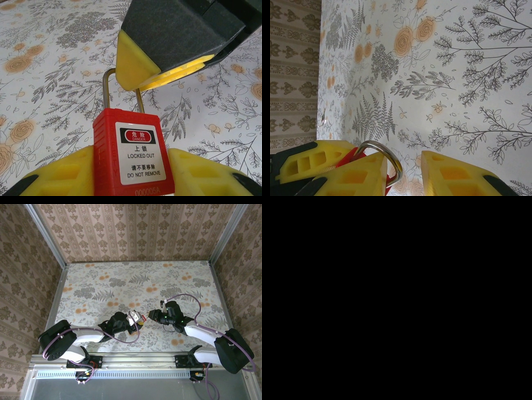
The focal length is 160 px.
- How close are the fingertips to the red padlock at (133,157), distance-wise? Roughly is fine.
- 15 millimetres.
